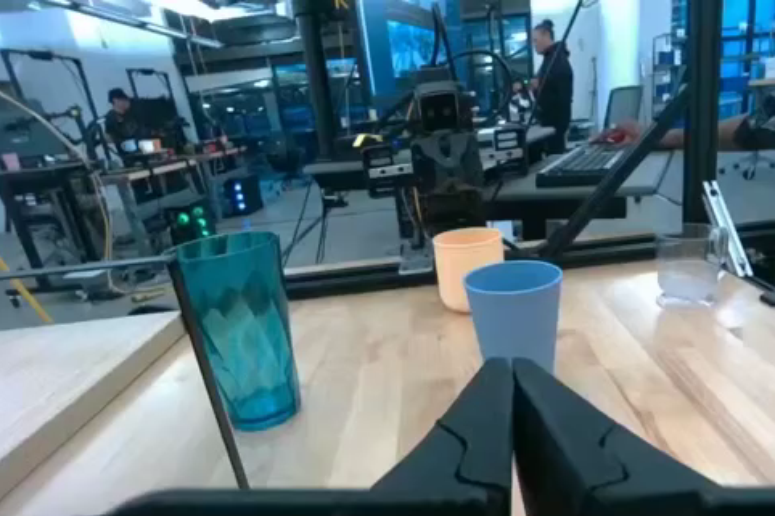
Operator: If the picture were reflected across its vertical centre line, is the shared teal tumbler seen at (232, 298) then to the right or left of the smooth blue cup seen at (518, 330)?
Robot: right
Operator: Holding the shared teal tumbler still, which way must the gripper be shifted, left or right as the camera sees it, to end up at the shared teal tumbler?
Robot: left
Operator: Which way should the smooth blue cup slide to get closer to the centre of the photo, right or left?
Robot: left
